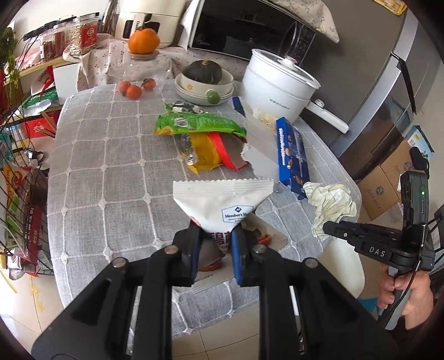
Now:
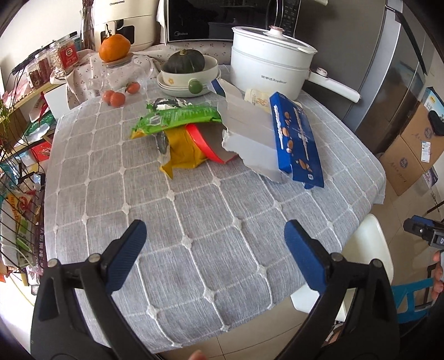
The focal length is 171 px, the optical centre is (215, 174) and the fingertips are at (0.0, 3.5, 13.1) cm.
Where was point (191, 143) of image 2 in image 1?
[211, 148]
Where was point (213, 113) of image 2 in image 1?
[234, 126]
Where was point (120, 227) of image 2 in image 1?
[143, 216]
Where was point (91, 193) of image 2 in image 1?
[109, 179]
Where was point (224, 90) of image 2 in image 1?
[244, 108]
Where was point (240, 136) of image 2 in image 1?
[255, 150]
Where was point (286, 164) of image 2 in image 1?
[285, 178]
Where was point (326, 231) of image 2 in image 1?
[311, 235]
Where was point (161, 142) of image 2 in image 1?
[182, 143]
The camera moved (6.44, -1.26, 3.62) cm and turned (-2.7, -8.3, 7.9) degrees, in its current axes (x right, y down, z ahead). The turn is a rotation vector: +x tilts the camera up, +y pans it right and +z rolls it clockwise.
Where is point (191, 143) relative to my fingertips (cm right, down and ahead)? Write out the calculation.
Same point in image 1: (211, 148)
Lens distortion: small
Without the rotation = (211, 148) rotated by (2.7, 8.3, -7.9) degrees = (232, 139)
Shift in x = 232 - 191 = 41 px
Pixels from centre = 232 - 215 = 17 px
Depth = (focal length * move right - pixels from centre * move ahead) / shift = (171 * 6.44 - 17 * 3.62) / 41 = (1101.24 - 61.54) / 41 = 1039.7 / 41 = 25.4 cm
Right of the camera: about -3.6 cm
Down from the camera: about -4.8 cm
From the fingertips = (right, down, depth) - fingertips = (-3.6, -4.8, 25.4) - (0.0, 3.5, 13.1) = (-3.6, -8.3, 12.3) cm
Would closing now pinch that exact spot? no
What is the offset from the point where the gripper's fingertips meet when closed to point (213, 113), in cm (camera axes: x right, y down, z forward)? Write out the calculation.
Same point in image 1: (234, 126)
Lens distortion: small
Without the rotation = (234, 126) rotated by (2.7, 8.3, -7.9) degrees = (252, 112)
Shift in x = 252 - 213 = 39 px
Pixels from centre = 252 - 215 = 37 px
Depth = (focal length * move right - pixels from centre * move ahead) / shift = (171 * 6.44 - 37 * 3.62) / 39 = (1101.24 - 133.94) / 39 = 967.3 / 39 = 24.8 cm
Right of the camera: about -0.2 cm
Down from the camera: about -9.3 cm
From the fingertips = (right, down, depth) - fingertips = (-0.2, -9.3, 24.8) - (0.0, 3.5, 13.1) = (-0.2, -12.8, 11.7) cm
Would closing now pinch that exact spot? no
